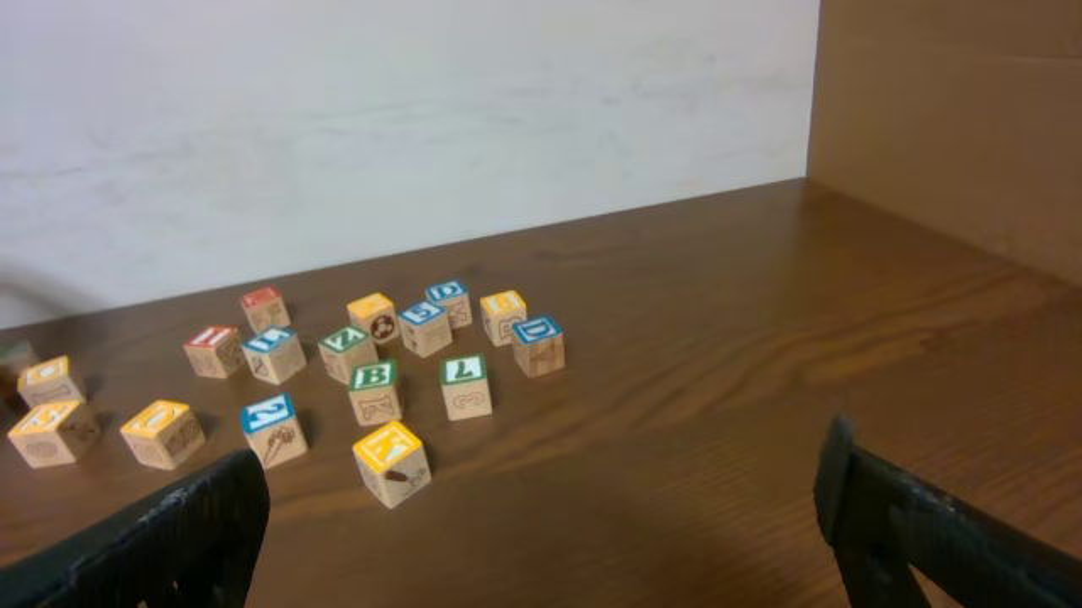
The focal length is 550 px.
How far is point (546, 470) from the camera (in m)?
0.322
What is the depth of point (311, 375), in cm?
42.7
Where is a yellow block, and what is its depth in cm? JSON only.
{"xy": [393, 441], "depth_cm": 31.0}
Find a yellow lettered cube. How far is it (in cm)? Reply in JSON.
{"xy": [54, 433], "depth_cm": 34.7}
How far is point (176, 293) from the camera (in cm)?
56.4
